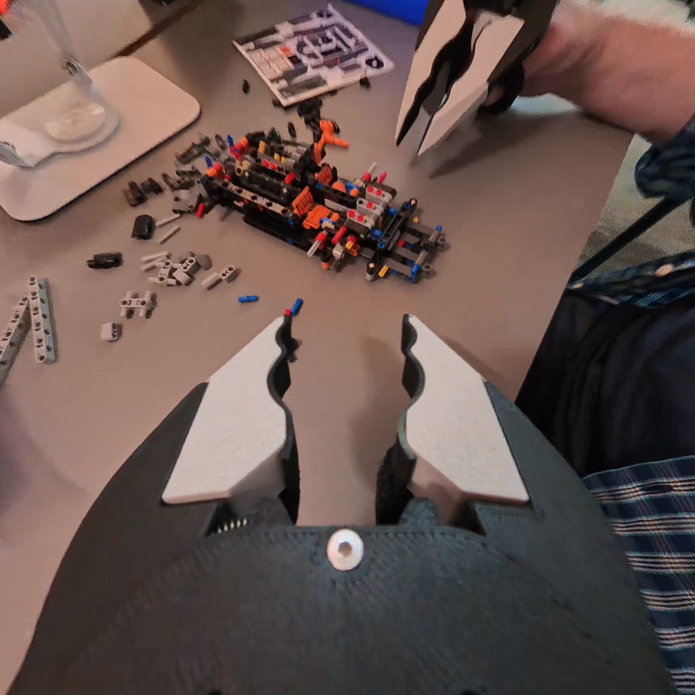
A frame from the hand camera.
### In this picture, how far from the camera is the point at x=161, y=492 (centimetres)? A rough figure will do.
6 cm

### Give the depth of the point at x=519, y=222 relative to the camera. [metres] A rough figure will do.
0.27 m

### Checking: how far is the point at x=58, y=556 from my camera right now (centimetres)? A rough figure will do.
19 cm

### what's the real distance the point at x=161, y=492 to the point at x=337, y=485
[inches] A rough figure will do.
6 in

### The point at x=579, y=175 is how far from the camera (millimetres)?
292 mm

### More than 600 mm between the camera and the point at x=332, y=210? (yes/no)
no

